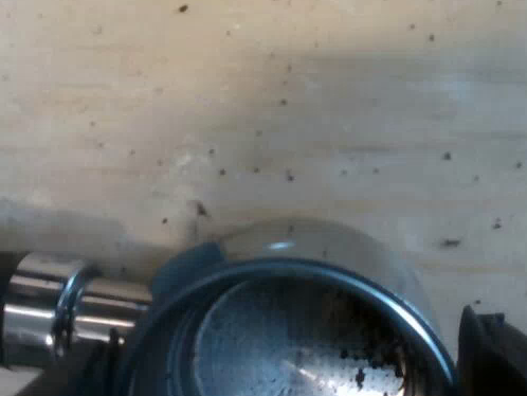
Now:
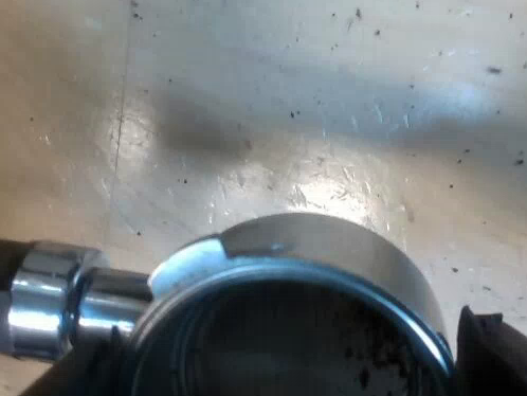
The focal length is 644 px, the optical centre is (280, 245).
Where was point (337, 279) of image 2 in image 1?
moved
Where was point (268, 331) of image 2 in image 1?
moved
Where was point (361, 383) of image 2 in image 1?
moved
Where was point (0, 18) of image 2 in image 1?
out of view
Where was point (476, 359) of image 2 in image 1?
on the gripper
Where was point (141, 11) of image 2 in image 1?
out of view
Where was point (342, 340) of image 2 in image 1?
moved
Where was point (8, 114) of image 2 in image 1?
out of view
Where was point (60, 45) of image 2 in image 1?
out of view
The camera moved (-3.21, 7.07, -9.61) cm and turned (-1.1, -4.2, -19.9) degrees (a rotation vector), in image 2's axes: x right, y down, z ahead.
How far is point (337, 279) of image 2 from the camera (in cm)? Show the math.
Same point in image 1: it moved, so can't triangulate
Estimated depth ≈ 10.0 cm
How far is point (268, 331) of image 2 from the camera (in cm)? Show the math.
Same point in image 1: it moved, so can't triangulate
Estimated depth ≈ 13.1 cm
